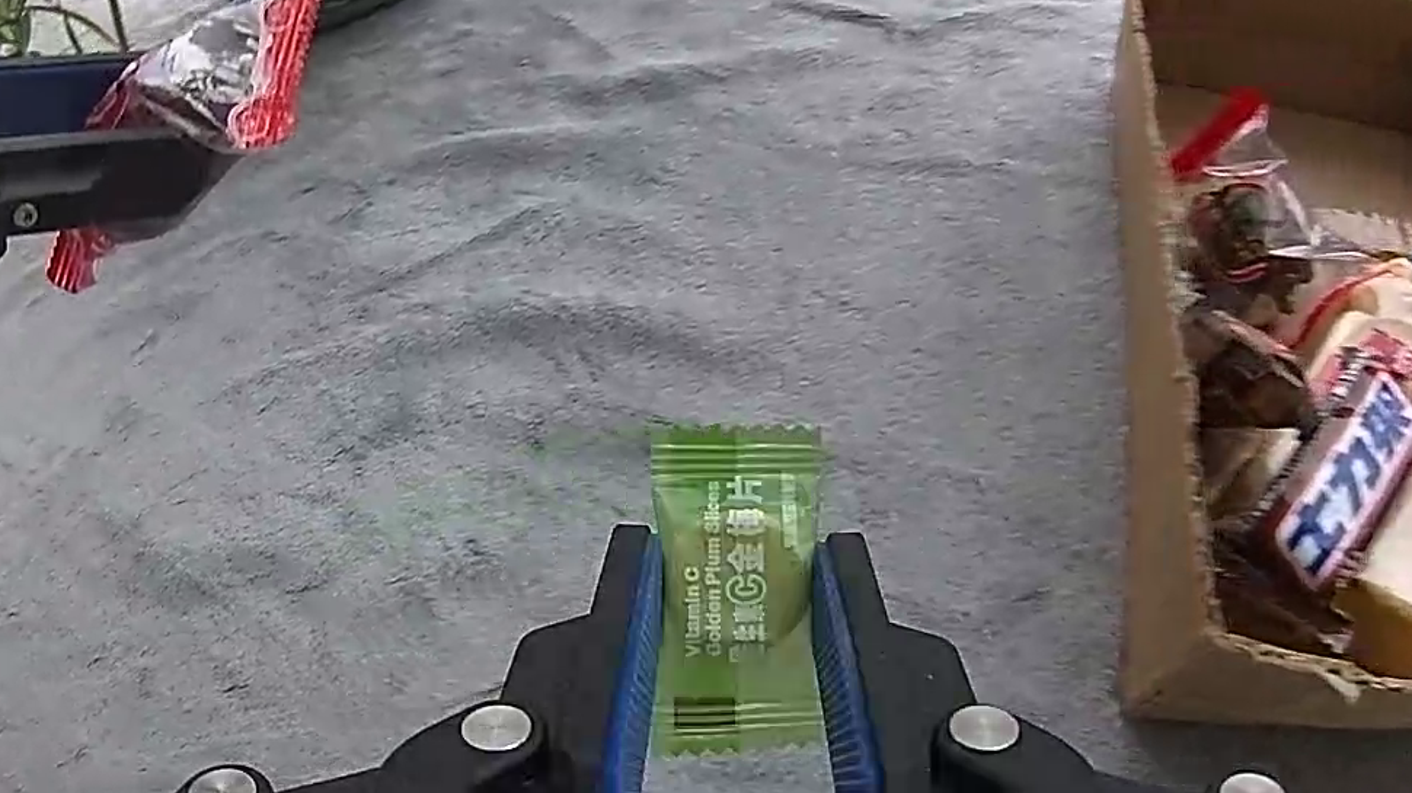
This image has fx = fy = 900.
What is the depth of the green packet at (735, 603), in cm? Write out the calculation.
True size ~ 4.7 cm
Edge pixels: (735, 428), (735, 750)
Size in the image = 750 - 428 = 322 px
Depth = focal length * true size / size in the image = 900 * 4.7 / 322 = 13.1 cm
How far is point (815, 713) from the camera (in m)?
0.117
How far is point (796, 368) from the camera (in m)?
0.259
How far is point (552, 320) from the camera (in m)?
0.276
